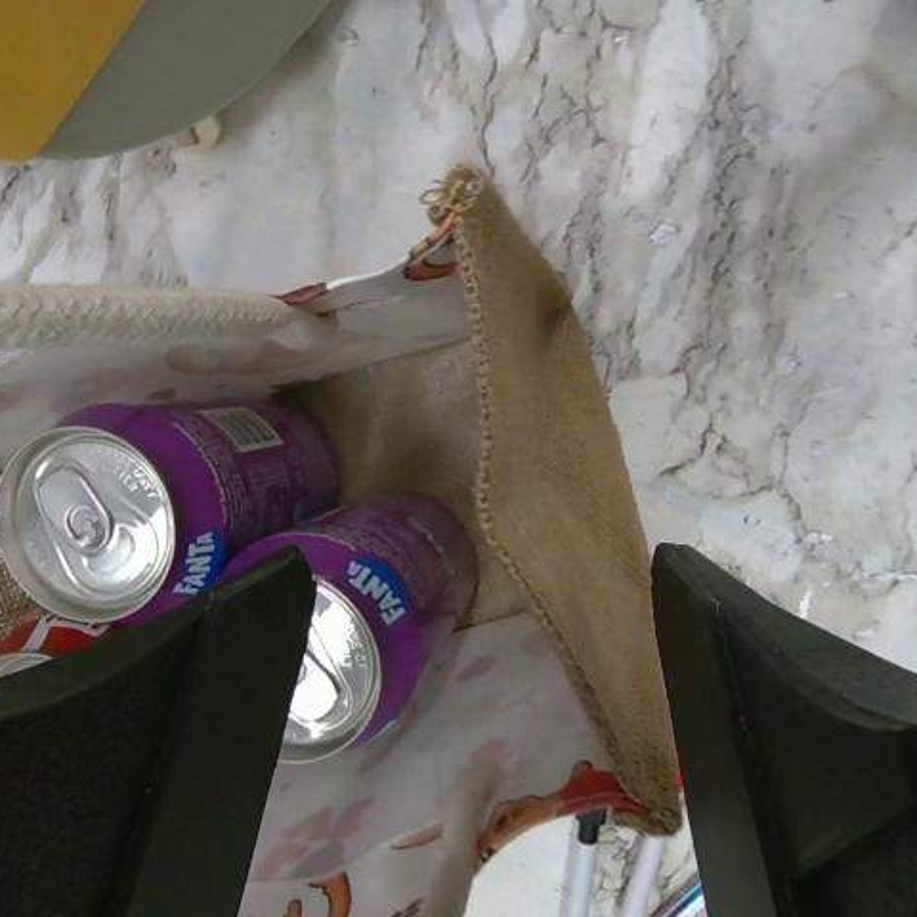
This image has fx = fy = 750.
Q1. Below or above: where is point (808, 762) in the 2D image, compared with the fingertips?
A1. below

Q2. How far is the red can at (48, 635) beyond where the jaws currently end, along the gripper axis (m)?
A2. 0.020 m

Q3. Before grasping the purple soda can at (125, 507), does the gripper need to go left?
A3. yes

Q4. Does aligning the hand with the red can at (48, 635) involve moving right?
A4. no

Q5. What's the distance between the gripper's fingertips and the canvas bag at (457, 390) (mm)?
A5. 158 mm

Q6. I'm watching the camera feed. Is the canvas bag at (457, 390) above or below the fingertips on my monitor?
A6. above

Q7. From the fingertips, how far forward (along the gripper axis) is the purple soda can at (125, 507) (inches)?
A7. 1.6 in

